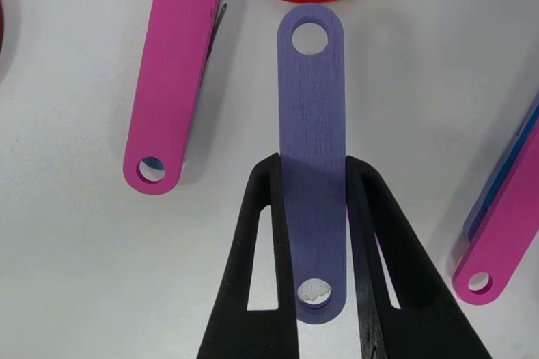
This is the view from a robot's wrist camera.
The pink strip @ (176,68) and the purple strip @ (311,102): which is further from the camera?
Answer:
The pink strip.
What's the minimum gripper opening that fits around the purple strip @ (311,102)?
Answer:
2 centimeters.
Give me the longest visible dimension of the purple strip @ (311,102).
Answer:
9 centimeters.
